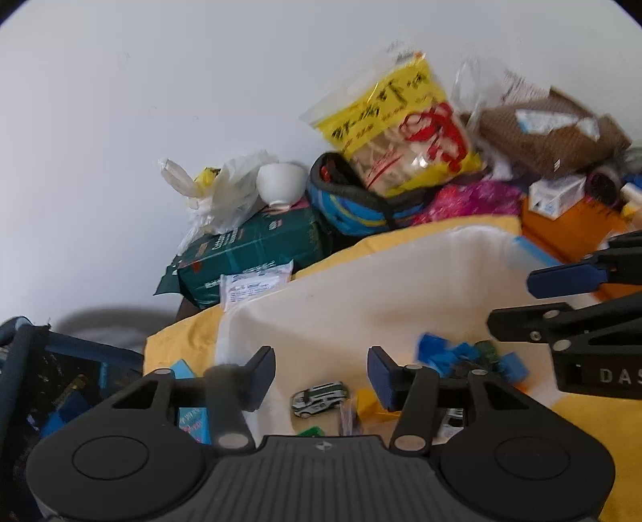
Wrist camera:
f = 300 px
Is point (265,133) farther from the camera than the white-and-green toy car at (319,398), or is it the other way around?
Point (265,133)
Is the white bin at (361,289) farther from the camera than point (177,123), or is it the other way around?
Point (177,123)
Is point (355,342) farther from the camera than point (109,163), or is it the other way around?
Point (109,163)
Is point (433,190) farther from the camera than point (420,303), or is it the other way around?
Point (433,190)
Camera-to-point (173,180) range in cm?
36.5 centimetres
So how far is point (173,180) from the white bin at (361,289) in cm?
30.1 centimetres
